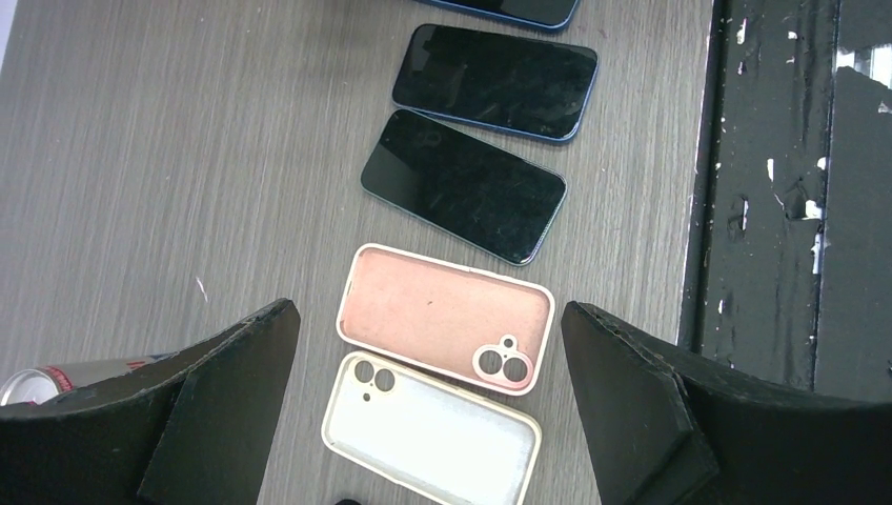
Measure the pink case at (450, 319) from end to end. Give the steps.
Physical span ≈ 15.4 cm
Edges: (345, 291), (545, 345)
Span in the image = √((545 − 345)² + (345 − 291)²) = 207 px
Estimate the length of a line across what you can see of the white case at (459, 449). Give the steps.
Physical span ≈ 15.2 cm
Edges: (331, 398), (529, 477)
Span in the image = √((529 − 331)² + (477 − 398)²) = 213 px
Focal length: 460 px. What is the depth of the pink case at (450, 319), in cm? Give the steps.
Depth = focal length × physical span / span in the image = 460 × 15.4 / 207 = 34.2 cm
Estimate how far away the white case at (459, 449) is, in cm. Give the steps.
Depth = focal length × physical span / span in the image = 460 × 15.2 / 213 = 32.8 cm
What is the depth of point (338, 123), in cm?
37.4
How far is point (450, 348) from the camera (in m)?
0.322
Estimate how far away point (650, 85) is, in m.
0.310
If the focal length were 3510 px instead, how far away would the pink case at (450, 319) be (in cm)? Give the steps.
Depth = focal length × physical span / span in the image = 3510 × 15.4 / 207 = 261.1 cm
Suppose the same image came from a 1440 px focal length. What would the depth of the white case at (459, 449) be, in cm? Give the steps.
Depth = focal length × physical span / span in the image = 1440 × 15.2 / 213 = 102.8 cm
